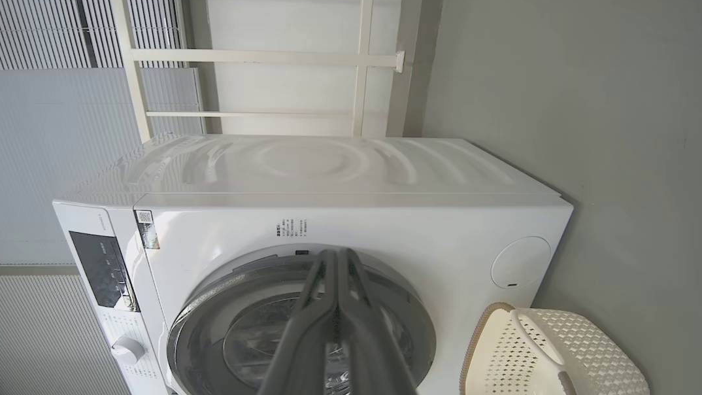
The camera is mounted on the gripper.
- Give me the depth of point (395, 46). I need it in cm. Tell me briefly.
- From the lens, point (395, 46) is about 117.3 cm away.
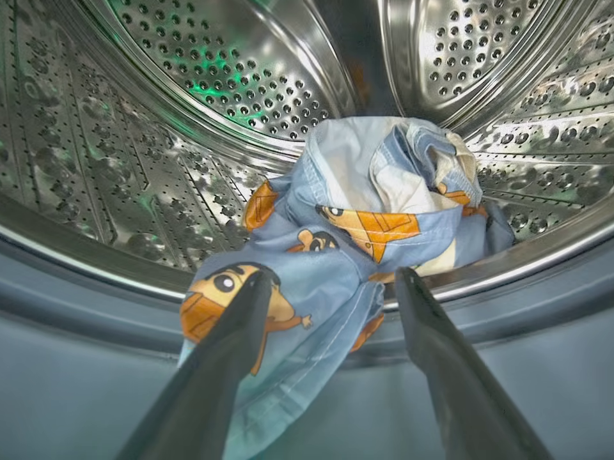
- Give me the depth of point (263, 79). I need it in cm. Tell me briefly.
- From the lens, point (263, 79) is about 36.5 cm away.
